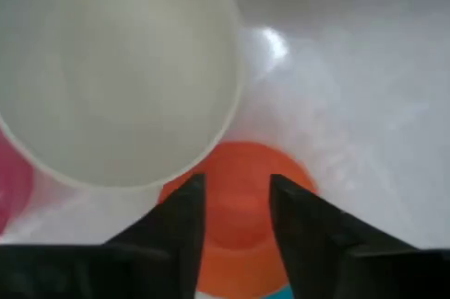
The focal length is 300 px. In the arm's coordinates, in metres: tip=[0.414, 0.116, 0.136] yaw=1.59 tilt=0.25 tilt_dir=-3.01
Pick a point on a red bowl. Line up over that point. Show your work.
Red bowl: at (234, 216)
Where the gripper would land: (227, 138)
Offset right in the picture ≈ 0.006 m
Offset up in the picture ≈ -0.062 m
Picture right, in the arm's axes = (cos(yaw), sin(yaw)) = (cos(1.59), sin(1.59)) = (-0.019, 1.000)
Picture up, in the arm's axes = (-sin(yaw), cos(yaw)) = (-1.000, -0.019)
Move = offset right · picture right + offset up · picture up = 0.006 · (-0.019, 1.000) + (-0.062) · (-1.000, -0.019) = (0.062, 0.007) m
Goal = tip + move = (0.414, 0.116) + (0.062, 0.007) = (0.476, 0.123) m
Length of the move = √(0.062² + 0.007²) = 0.062 m
Already lined up (within 0.02 m)? 0.062 ≥ 0.02, so no
